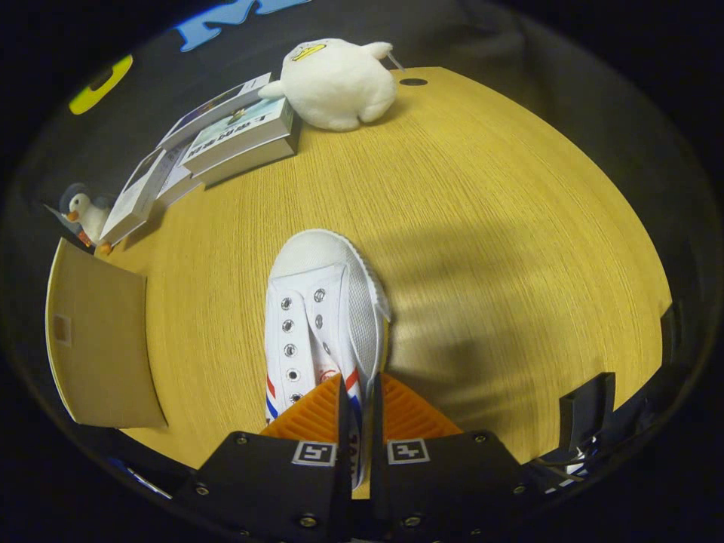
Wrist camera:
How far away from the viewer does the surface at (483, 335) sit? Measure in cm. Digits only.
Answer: 17.2
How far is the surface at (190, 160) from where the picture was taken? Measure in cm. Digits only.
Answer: 25.1
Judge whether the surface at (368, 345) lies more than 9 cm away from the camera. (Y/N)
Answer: Y
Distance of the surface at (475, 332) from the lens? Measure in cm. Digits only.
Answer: 17.5
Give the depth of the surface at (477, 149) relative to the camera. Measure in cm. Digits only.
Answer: 24.3
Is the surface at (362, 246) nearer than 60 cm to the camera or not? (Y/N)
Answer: Y
